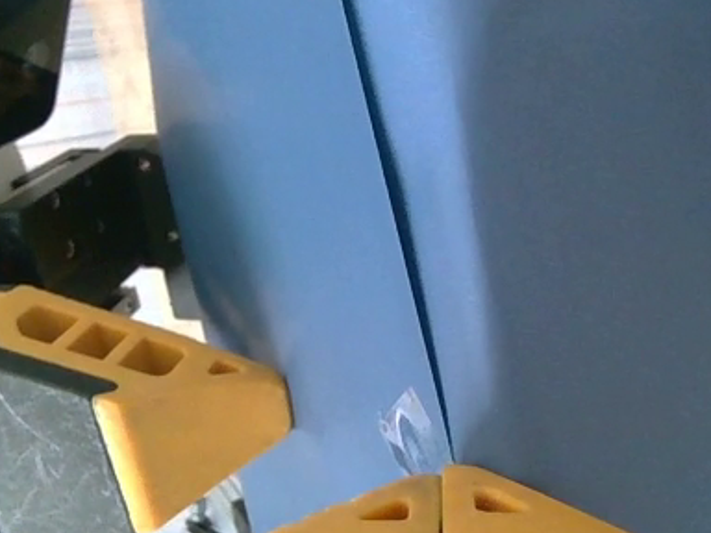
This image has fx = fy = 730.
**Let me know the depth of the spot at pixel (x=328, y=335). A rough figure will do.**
13 centimetres.

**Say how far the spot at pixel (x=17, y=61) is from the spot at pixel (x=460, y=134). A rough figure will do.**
14 centimetres.

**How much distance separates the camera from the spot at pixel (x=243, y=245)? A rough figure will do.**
16 centimetres.

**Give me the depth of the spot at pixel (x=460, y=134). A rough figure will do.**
8 centimetres.

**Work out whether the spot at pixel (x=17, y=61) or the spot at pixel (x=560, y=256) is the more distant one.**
The spot at pixel (x=17, y=61).

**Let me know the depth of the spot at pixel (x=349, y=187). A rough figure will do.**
10 centimetres.

